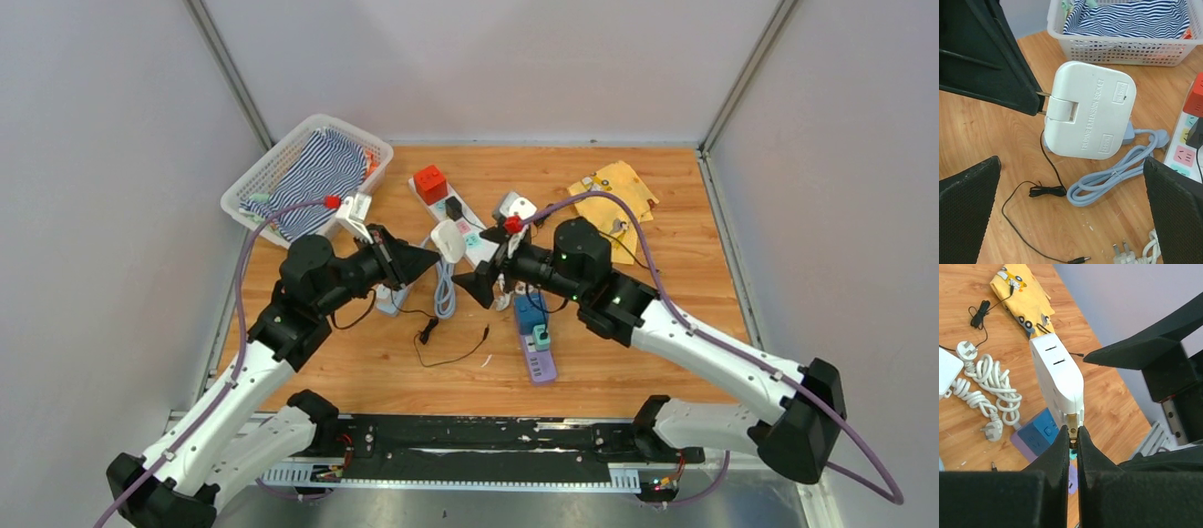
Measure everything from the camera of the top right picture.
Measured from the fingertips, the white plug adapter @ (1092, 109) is 36mm away.
